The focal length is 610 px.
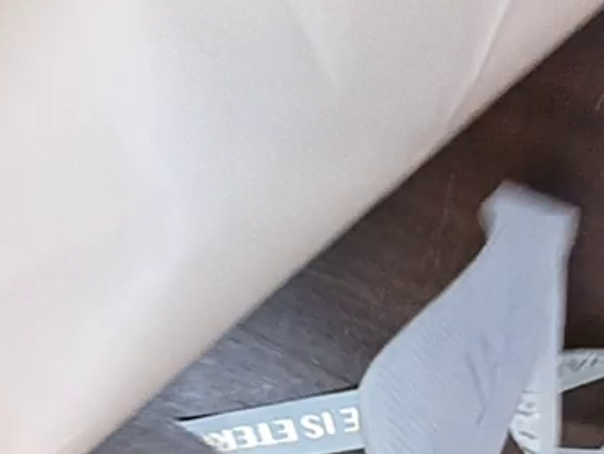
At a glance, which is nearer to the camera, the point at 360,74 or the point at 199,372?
the point at 360,74

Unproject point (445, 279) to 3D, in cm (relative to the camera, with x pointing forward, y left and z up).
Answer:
(24.2, -5.8, -2.2)

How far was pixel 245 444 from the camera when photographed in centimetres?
26.2

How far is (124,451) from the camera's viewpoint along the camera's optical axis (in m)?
0.271

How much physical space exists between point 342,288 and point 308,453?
0.256 ft

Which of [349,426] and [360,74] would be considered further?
[349,426]

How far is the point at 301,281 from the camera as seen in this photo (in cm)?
24.9

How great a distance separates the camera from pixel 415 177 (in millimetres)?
238

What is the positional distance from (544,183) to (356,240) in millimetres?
80

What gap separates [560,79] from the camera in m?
0.226

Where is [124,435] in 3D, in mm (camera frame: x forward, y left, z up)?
(270, 86, -98)

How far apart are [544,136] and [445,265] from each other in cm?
6.6

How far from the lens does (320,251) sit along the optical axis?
0.809ft

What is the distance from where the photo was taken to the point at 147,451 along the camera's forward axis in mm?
270

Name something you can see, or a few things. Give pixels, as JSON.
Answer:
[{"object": "cream ribbon", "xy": [478, 360]}]

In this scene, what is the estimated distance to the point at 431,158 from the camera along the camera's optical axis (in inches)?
9.28
